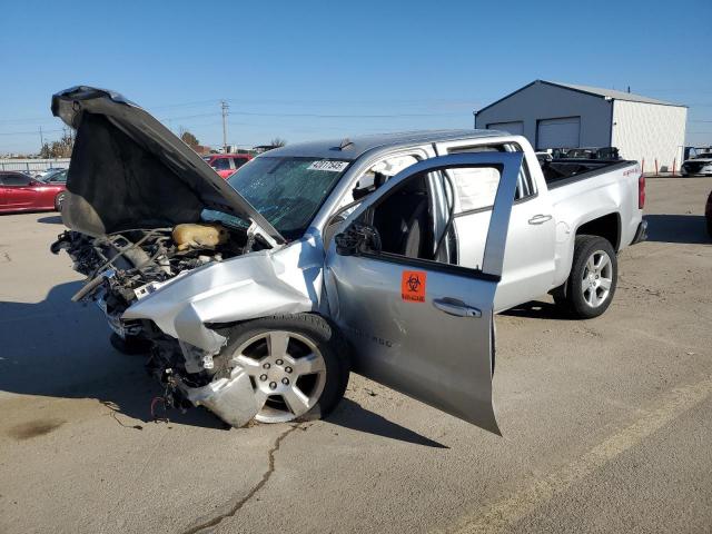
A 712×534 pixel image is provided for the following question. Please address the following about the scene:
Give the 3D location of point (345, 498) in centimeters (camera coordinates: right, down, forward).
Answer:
(-5, 116, 295)

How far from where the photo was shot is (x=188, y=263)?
3.75 meters

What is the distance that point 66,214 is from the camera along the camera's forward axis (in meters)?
4.18

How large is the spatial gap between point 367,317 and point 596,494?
1496mm

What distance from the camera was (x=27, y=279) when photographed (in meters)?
8.36

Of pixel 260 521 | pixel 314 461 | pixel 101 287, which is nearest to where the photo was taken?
pixel 260 521

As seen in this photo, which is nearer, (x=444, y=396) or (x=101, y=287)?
(x=444, y=396)

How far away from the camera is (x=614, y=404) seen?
390 cm

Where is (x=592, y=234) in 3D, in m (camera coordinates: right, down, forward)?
(2.48, -0.34, 6.19)

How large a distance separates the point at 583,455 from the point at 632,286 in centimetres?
441

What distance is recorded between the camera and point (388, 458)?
331 centimetres

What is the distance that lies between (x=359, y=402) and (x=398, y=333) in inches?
36.7

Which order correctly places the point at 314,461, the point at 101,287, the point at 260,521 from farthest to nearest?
the point at 101,287
the point at 314,461
the point at 260,521

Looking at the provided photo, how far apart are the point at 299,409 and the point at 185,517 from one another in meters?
0.96

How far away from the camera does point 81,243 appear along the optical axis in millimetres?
4414

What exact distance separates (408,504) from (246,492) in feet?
2.74

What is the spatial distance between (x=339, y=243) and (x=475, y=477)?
4.97 ft

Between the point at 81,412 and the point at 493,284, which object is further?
the point at 81,412

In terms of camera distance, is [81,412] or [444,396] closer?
[444,396]

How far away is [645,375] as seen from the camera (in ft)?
14.3

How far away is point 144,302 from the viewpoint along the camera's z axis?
3227 mm

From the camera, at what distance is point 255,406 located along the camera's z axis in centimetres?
346

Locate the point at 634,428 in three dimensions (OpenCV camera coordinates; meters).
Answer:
(1.67, 0.97, 3.55)
